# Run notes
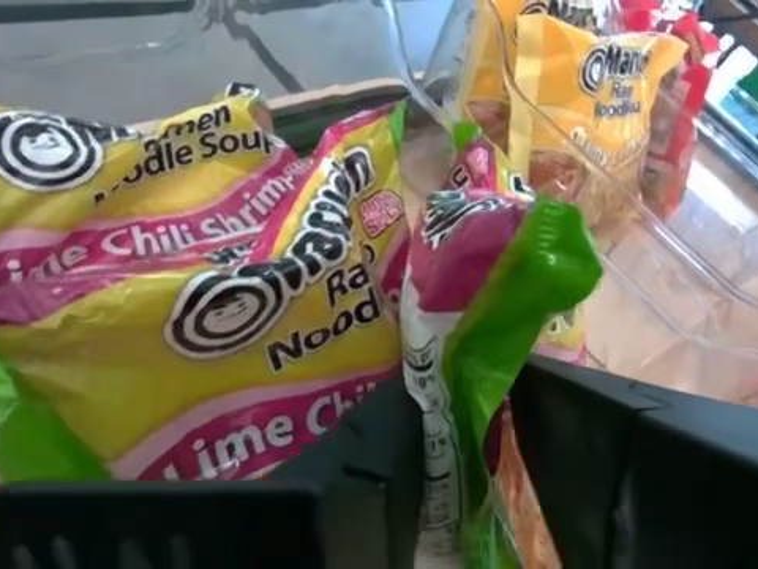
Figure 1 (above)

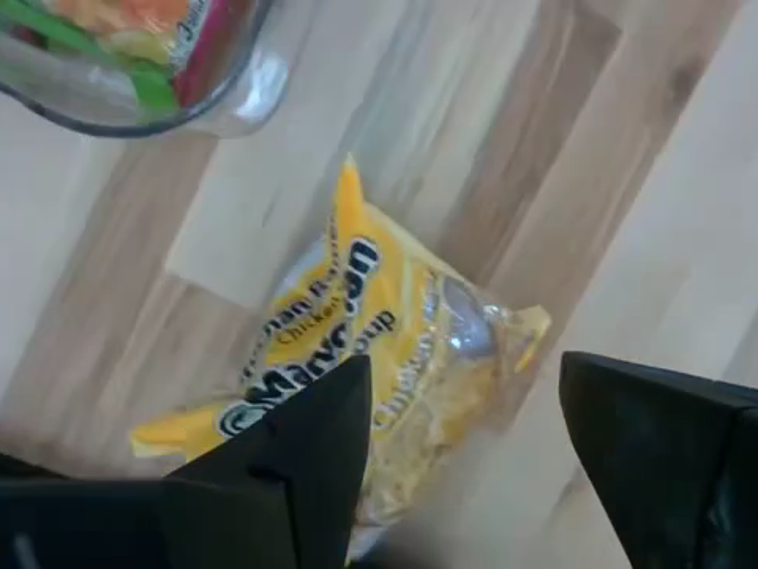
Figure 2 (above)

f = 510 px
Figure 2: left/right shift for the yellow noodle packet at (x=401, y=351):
0.016 m left
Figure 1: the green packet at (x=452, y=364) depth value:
0.086 m
